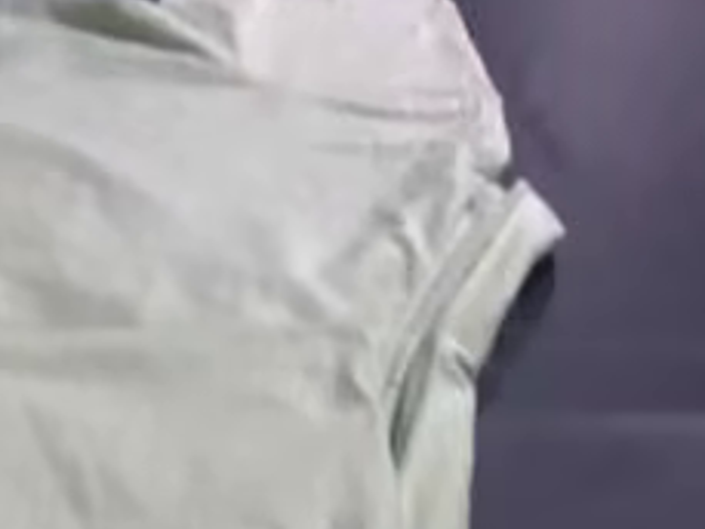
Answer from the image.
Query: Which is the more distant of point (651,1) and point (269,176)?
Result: It would be point (651,1).
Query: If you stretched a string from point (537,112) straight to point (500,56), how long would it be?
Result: Around 2.2 inches, point to point.
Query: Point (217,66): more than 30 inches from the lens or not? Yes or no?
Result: no
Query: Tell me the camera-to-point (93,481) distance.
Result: That's 11.4 inches.
